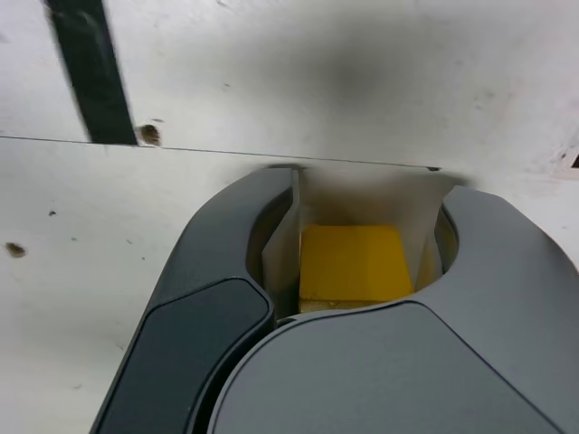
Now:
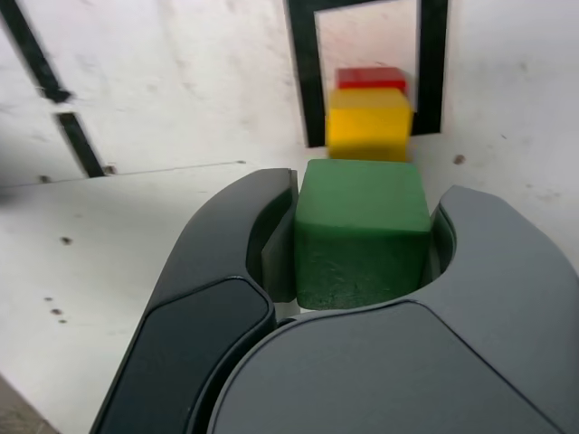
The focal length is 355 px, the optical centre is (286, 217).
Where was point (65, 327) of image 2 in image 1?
out of view
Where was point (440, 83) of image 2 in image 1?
out of view
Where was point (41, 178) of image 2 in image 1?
out of view
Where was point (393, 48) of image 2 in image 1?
out of view
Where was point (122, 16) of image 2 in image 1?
out of view
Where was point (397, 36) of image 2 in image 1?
out of view
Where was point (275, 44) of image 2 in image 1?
out of view
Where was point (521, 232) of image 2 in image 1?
on the gripper
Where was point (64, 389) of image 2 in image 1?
out of view
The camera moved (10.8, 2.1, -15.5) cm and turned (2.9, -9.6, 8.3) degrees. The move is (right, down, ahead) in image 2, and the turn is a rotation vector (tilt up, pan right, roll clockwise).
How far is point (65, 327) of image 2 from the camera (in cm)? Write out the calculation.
Same point in image 1: out of view, so can't triangulate
Depth ≈ 42.9 cm
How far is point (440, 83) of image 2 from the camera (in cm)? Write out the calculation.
Same point in image 1: out of view, so can't triangulate
Depth ≈ 23.3 cm
